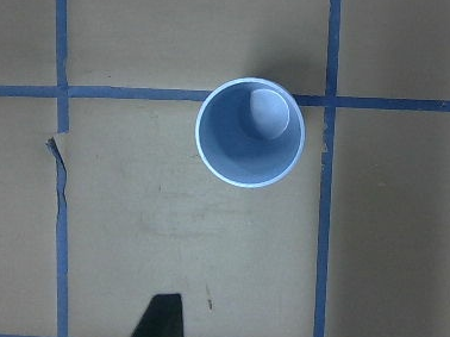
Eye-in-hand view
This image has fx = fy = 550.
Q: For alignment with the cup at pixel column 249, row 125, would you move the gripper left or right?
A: Left
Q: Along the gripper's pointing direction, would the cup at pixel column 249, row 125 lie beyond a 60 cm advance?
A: No
